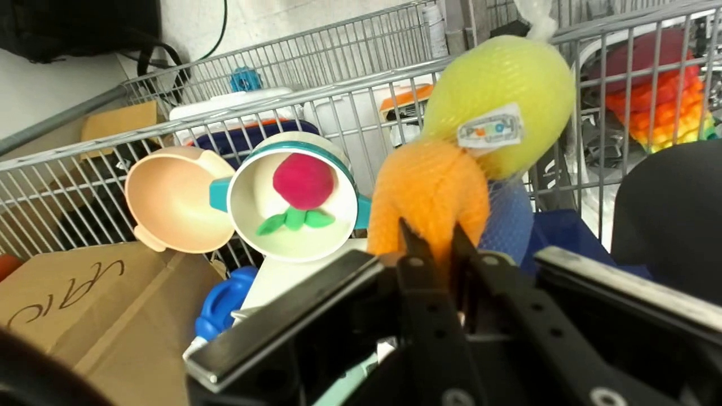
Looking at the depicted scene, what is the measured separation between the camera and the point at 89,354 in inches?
14.88

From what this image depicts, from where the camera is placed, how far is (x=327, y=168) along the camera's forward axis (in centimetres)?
40.6

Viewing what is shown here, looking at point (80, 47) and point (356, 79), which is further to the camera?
point (80, 47)

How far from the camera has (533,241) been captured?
378 millimetres

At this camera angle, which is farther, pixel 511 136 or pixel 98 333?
pixel 98 333

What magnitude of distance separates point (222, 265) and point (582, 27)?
468 mm

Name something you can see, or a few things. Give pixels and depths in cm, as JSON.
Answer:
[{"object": "peach bowl", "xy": [174, 203], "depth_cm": 47.6}, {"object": "small label", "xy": [491, 129], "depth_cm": 16.7}, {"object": "cream pot", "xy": [264, 243], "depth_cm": 43.0}]

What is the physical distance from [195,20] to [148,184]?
84.3 cm

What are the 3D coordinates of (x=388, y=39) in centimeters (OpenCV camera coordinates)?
(6.9, -39.0, 98.3)

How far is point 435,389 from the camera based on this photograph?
0.07m

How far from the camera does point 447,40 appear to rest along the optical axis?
35.15 inches

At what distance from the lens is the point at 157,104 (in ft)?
3.05

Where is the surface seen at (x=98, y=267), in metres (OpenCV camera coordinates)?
(-0.311, 0.076, 0.493)

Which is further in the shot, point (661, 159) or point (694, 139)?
point (694, 139)

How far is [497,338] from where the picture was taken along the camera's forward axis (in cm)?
9.7

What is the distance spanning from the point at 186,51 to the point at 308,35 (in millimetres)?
381

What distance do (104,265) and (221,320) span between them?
16.4 centimetres

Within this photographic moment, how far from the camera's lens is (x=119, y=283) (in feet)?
1.38
